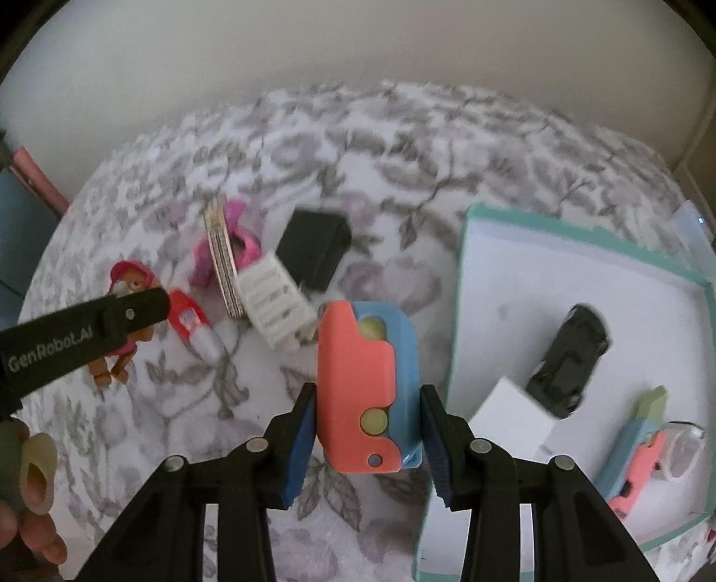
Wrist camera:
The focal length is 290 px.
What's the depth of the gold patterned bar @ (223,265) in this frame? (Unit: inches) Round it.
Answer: 7 inches or so.
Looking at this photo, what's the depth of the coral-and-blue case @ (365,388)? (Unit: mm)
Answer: Estimated at 98 millimeters.
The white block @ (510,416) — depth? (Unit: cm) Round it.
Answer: It's about 12 centimeters away.
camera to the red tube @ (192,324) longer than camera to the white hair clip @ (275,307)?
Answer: Yes
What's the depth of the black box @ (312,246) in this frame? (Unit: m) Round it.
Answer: It's 0.18 meters away.
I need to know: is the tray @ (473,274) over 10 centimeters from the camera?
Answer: Yes
